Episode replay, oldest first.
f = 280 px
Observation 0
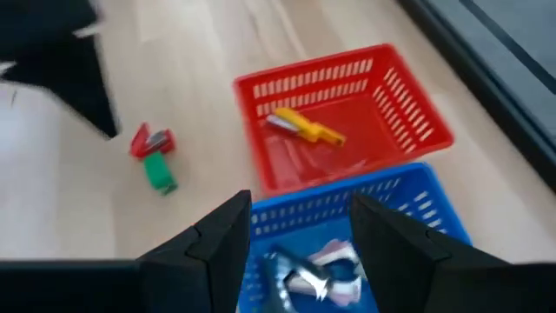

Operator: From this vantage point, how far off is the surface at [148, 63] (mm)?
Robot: roughly 331 millimeters
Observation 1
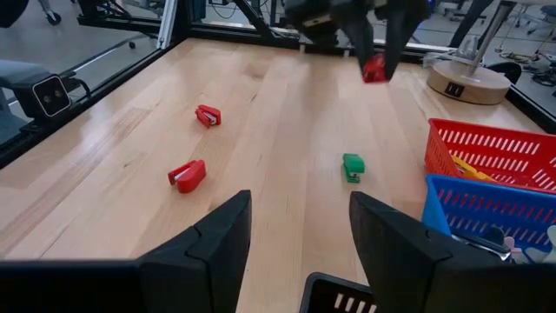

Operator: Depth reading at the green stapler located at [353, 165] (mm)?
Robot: roughly 325 millimeters
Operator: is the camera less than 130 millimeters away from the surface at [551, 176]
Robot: no
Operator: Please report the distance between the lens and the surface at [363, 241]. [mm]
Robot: roughly 91 millimeters
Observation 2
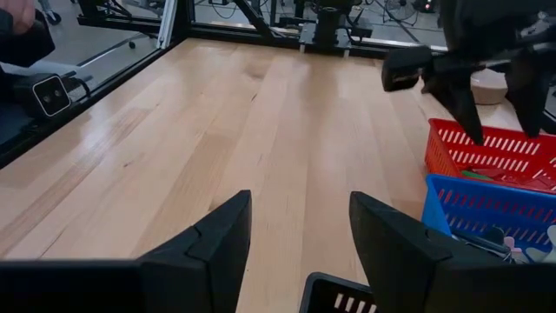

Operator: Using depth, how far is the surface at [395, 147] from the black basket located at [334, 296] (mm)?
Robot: roughly 270 millimeters
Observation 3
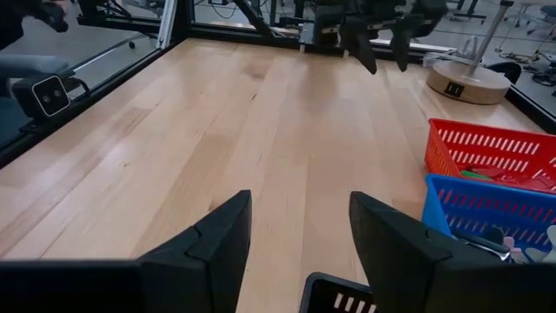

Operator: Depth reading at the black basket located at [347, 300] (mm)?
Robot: roughly 171 millimeters
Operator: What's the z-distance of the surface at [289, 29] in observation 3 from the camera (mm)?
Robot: roughly 745 millimeters
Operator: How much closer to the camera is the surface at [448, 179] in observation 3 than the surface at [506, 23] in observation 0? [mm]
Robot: 1223 millimeters
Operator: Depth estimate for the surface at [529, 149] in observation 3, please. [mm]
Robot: roughly 339 millimeters
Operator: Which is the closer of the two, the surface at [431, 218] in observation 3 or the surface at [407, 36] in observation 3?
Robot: the surface at [431, 218] in observation 3
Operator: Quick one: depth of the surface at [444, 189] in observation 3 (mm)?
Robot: roughly 253 millimeters
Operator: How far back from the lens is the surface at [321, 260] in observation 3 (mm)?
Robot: roughly 239 millimeters
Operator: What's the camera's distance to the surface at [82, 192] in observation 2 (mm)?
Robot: roughly 279 millimeters
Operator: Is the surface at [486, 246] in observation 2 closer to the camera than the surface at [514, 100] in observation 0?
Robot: yes
